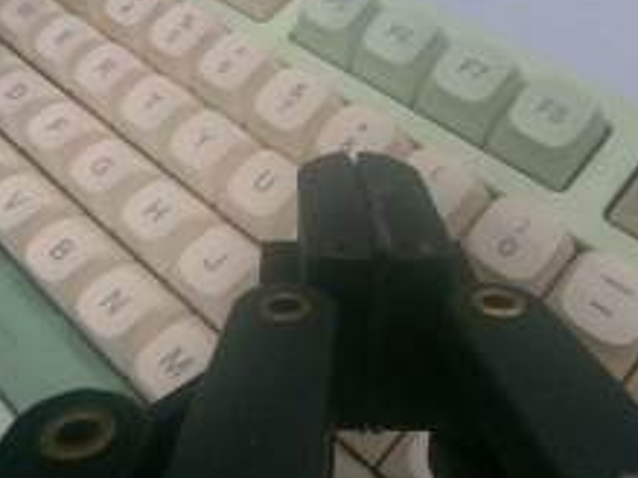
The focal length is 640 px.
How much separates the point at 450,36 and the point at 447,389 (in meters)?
0.091

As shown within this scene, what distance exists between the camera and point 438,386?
79mm

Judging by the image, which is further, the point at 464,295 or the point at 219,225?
the point at 219,225

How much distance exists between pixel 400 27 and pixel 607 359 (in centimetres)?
8.2

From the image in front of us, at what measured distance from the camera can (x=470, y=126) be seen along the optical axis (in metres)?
0.133

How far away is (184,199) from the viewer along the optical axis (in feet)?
0.442

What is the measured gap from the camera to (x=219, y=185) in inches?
5.38

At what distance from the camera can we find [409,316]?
7.8cm

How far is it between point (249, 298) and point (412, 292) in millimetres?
20

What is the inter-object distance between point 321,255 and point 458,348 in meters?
0.020

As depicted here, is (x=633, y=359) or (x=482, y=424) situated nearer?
(x=482, y=424)

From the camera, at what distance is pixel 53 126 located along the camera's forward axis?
148 millimetres

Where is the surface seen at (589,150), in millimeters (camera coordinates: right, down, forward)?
(55, -18, 129)

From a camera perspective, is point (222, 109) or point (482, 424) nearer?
point (482, 424)

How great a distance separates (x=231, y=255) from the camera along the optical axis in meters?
0.127

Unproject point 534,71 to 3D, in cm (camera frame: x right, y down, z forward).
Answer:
(4.6, -3.5, 13.3)

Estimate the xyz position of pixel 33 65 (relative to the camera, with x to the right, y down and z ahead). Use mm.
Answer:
(-78, -47, 169)

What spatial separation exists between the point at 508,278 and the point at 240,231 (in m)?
0.055

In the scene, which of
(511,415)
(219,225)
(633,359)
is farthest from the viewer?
(219,225)

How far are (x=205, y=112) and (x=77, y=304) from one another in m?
0.051

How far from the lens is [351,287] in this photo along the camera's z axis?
0.079m

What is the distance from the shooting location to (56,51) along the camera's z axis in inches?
6.34

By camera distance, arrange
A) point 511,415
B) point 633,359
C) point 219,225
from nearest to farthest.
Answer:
point 511,415 < point 633,359 < point 219,225
